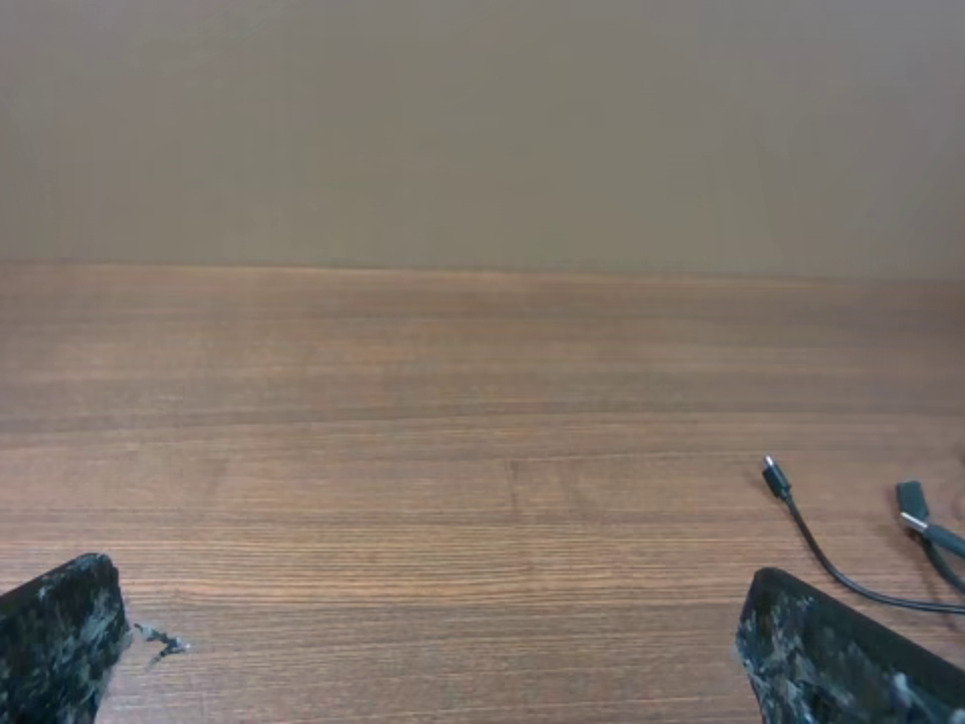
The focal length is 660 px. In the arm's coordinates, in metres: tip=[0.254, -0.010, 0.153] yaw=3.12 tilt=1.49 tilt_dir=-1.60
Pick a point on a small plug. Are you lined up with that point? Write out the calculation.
Small plug: pixel (773, 473)
Where the gripper would land if lowered vertically: below the image
Error right in the image ≈ 0.197 m
Error up in the image ≈ 0.226 m
Image right, in the arm's axes = (cos(yaw), sin(yaw)) = (cos(3.12), sin(3.12)) = (-1.000, 0.022)
Image up, in the arm's axes = (-sin(yaw), cos(yaw)) = (-0.022, -1.000)
Move = error right * image right + error up * image up = 0.197 * (-1.000, 0.022) + 0.226 * (-0.022, -1.000) = (-0.202, -0.222) m
Goal = tip + move = (0.254, -0.010) + (-0.202, -0.222) = (0.052, -0.232) m
Length of the move = sqrt((-0.202)^2 + (-0.222)^2) = 0.300 m
Lined up (within 0.02 m)? 0.300 >= 0.02, so no
